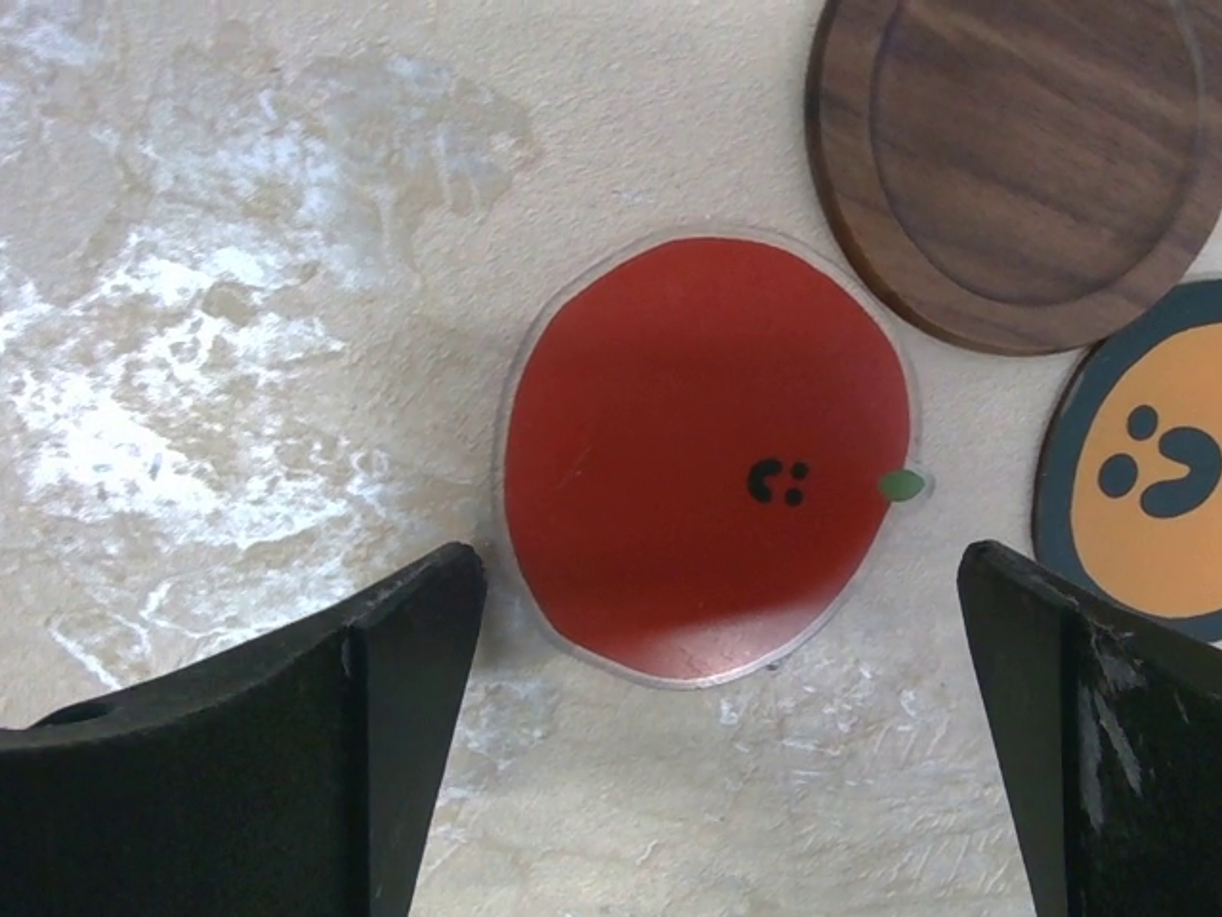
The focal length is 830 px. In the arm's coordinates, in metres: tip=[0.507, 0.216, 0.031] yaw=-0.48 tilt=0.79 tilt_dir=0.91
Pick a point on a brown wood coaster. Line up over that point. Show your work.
Brown wood coaster: pixel (1026, 125)
Where the gripper would land: (709, 542)
Offset right in the image: about 0.060 m
Offset up in the image: about 0.080 m
Image right, in the arm's axes = (cos(yaw), sin(yaw)) = (cos(-0.48), sin(-0.48)) = (0.887, -0.462)
Image up, in the arm's axes = (-sin(yaw), cos(yaw)) = (0.462, 0.887)
Move = offset right * image right + offset up * image up = 0.060 * (0.887, -0.462) + 0.080 * (0.462, 0.887) = (0.090, 0.043) m
Target = tip + move = (0.507, 0.216) + (0.090, 0.043) = (0.597, 0.259) m
Distance to move = sqrt(0.090^2 + 0.043^2) = 0.100 m
Lined up before the move (within 0.02 m)? 0.100 >= 0.02, so no
